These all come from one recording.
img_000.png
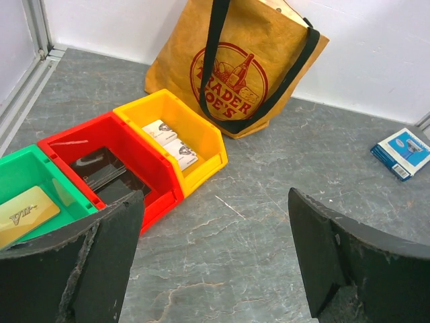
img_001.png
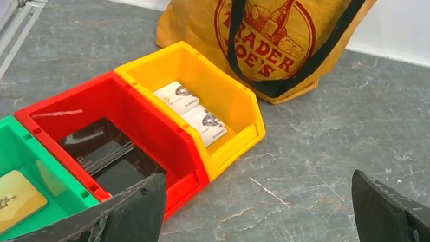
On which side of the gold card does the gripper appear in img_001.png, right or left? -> Right
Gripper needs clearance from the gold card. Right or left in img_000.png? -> Right
